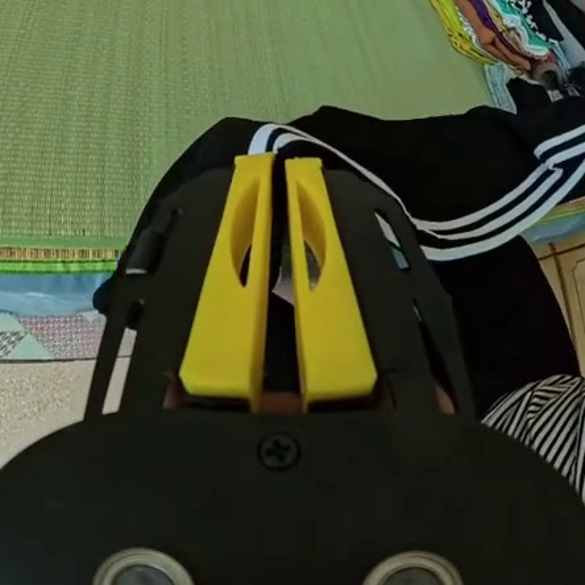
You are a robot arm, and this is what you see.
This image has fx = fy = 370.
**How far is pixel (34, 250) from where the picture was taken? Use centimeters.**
~35.1cm

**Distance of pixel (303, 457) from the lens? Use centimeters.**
~5.8cm

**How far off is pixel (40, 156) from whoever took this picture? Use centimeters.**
~35.9cm

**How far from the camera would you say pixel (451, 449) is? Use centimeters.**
~5.8cm

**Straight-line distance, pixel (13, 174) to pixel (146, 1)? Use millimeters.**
~361mm

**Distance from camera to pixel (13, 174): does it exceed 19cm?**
yes

